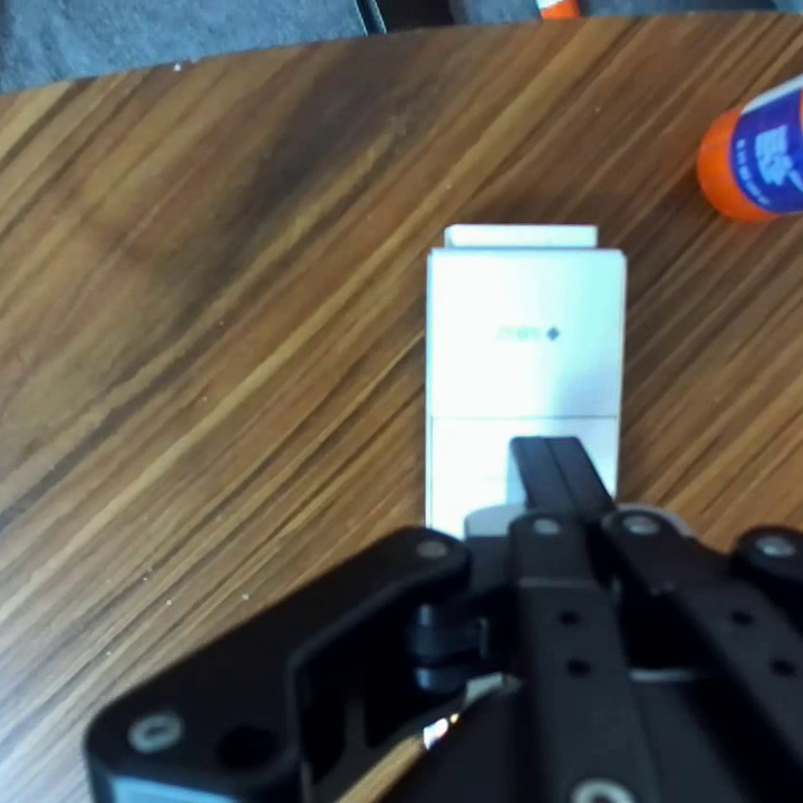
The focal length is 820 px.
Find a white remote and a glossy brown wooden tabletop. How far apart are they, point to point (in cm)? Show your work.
White remote: at (523, 369), depth ≈ 17.7 cm
Glossy brown wooden tabletop: at (70, 445), depth ≈ 19.3 cm
Difference in the image plane ≈ 10.6 cm
Depth difference = 19.3 − 17.7 = 1.6 cm
Distance = √(difference in the image plane² + depth difference²) = √(10.6² + 1.6²) = 10.7 cm
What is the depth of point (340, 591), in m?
0.109
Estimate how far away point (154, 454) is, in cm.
19.4
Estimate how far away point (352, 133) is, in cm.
18.7
